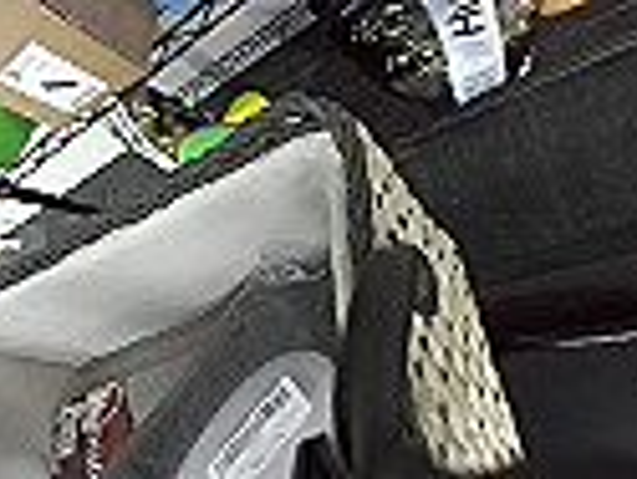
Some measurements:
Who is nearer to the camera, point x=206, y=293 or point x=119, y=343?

Point x=206, y=293

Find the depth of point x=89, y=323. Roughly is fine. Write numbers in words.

Three hundred thirty-five millimetres

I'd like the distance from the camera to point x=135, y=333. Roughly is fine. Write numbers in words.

Three hundred sixty-one millimetres

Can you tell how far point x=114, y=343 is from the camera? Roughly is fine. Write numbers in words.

Three hundred seventy-two millimetres

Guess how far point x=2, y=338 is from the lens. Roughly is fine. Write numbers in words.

Three hundred thirty-five millimetres

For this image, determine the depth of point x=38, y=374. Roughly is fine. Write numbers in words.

Three hundred sixty-eight millimetres

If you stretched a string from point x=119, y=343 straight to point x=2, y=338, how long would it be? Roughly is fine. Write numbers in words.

Ninety-one millimetres

